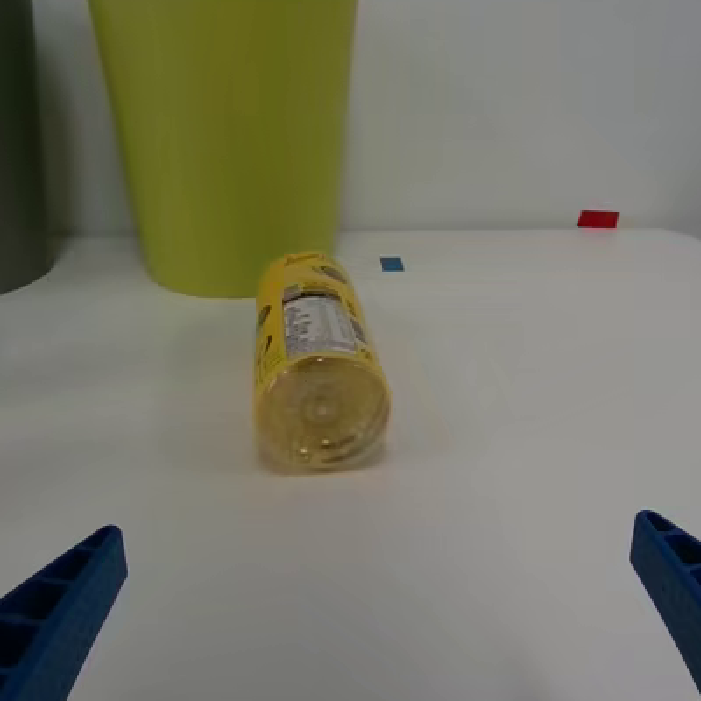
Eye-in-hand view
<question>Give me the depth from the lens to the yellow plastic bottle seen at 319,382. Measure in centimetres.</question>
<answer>30.9 cm</answer>
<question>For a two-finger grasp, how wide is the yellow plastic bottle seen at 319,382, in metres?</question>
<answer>0.058 m</answer>
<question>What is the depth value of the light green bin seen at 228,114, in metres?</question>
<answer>0.461 m</answer>
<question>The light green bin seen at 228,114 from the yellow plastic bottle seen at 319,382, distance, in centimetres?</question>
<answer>24.0 cm</answer>
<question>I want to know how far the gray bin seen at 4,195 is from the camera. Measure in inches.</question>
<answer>19.8 in</answer>
